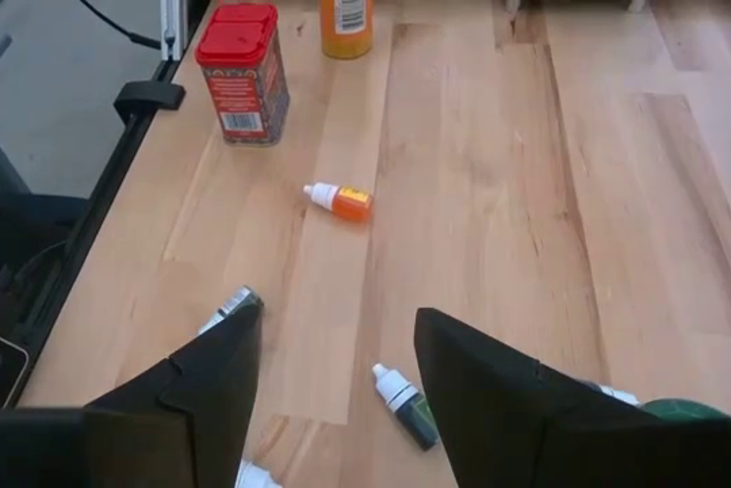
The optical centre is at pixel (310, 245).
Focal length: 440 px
Operator: If the camera's axes are x right, y down, z forward, what are the coordinates of the orange-labelled bottle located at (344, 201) relative to the camera, in millimetres?
Robot: [25, -30, 296]
